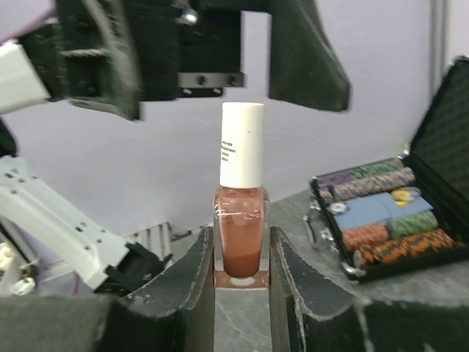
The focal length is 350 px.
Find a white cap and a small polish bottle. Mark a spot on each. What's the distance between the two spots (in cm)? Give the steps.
White cap: pixel (241, 175), depth ≈ 12.6 cm
Small polish bottle: pixel (241, 199), depth ≈ 12.2 cm
Offset in the image plane ≈ 0.9 cm
Depth offset = 12.6 − 12.2 = 0.4 cm
Total distance = √(offset in the image plane² + depth offset²) = √(0.9² + 0.4²) = 1.0 cm
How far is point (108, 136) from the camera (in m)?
0.701
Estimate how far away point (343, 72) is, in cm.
16.0
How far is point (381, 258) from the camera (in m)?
0.513
